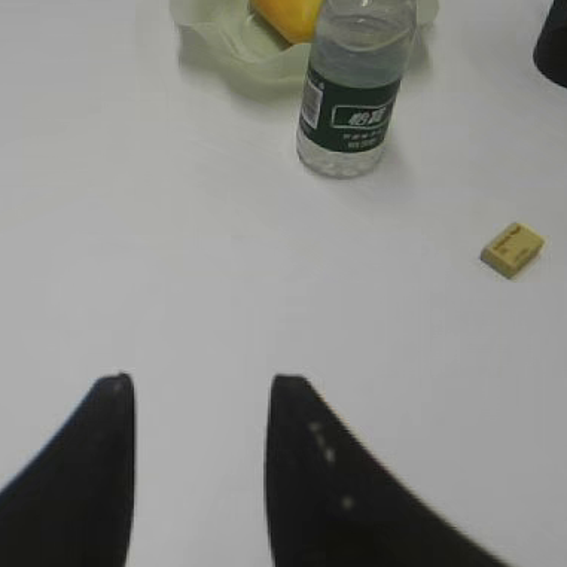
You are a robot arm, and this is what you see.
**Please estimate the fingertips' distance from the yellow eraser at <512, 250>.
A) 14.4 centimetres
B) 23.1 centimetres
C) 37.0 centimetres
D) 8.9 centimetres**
C

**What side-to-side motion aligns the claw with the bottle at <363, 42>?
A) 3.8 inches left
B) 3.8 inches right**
B

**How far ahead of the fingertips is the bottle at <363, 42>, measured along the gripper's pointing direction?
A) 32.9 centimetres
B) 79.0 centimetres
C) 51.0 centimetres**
A

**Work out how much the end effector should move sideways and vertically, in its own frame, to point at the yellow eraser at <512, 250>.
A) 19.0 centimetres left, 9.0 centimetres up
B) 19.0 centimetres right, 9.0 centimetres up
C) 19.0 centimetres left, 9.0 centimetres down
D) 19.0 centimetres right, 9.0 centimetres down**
D

